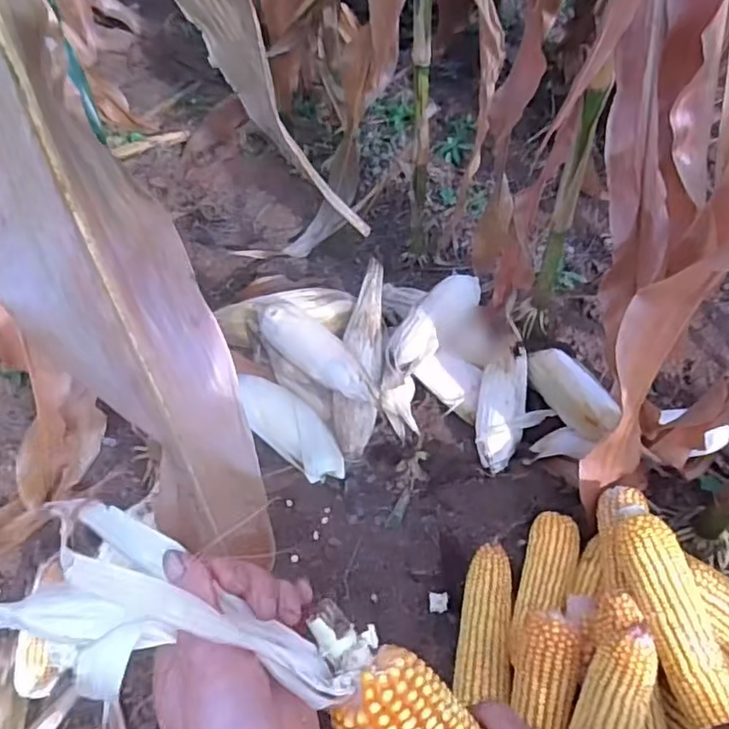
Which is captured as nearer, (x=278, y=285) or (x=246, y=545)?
(x=246, y=545)

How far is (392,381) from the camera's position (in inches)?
37.07

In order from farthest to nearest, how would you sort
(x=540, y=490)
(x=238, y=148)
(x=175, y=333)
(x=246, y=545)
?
(x=238, y=148), (x=540, y=490), (x=246, y=545), (x=175, y=333)

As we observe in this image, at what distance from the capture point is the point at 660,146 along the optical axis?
0.638m

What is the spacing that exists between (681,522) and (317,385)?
21.14 inches

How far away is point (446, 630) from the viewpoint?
2.622 feet

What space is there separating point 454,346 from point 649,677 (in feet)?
1.767

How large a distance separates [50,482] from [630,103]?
35.51 inches

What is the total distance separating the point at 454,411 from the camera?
98.1cm

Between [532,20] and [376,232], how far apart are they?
2.098 feet

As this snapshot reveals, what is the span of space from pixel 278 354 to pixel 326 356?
0.093 metres

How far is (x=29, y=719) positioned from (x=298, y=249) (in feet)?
2.973

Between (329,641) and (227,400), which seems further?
(227,400)

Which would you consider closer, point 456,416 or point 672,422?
point 672,422

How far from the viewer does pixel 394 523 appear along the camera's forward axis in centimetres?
87.5

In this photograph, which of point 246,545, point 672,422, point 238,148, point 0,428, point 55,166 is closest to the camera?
point 55,166

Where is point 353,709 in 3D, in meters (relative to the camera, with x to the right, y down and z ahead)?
(-0.005, 0.178, 0.323)

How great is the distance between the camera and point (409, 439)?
97.0 centimetres

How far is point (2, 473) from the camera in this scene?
1.049m

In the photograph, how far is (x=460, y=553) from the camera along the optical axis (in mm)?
855

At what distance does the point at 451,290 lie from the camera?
1.023 metres

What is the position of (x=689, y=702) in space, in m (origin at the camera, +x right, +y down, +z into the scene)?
(0.317, 0.330, 0.614)

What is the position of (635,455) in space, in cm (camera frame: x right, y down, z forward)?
(32.8, 11.0, 75.9)
